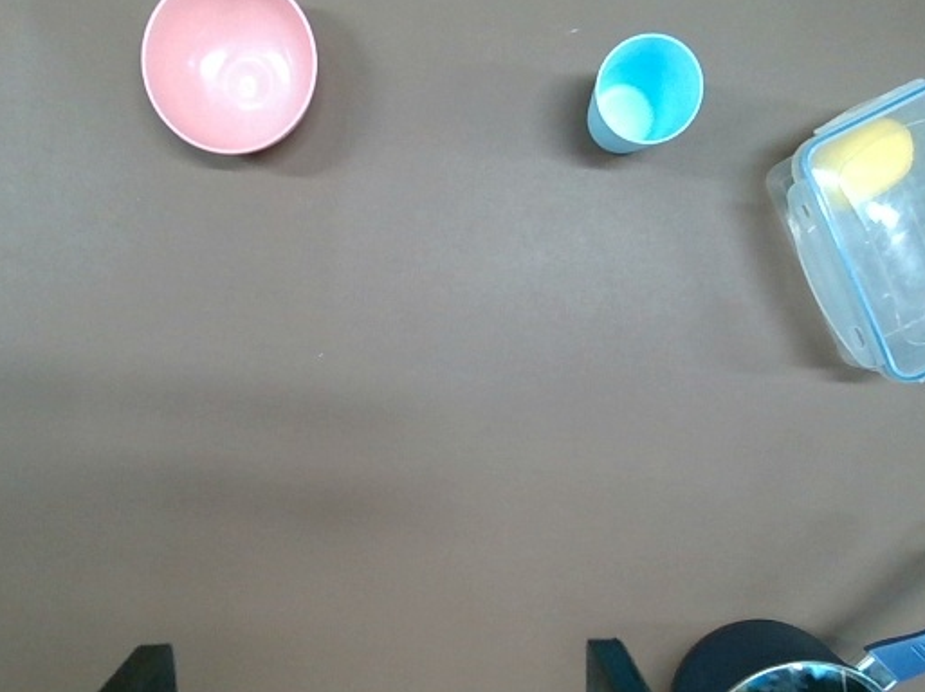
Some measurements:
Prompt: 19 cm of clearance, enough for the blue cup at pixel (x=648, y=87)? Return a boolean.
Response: true

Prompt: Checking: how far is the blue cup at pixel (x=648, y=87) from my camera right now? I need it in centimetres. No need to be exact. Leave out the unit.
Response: 56

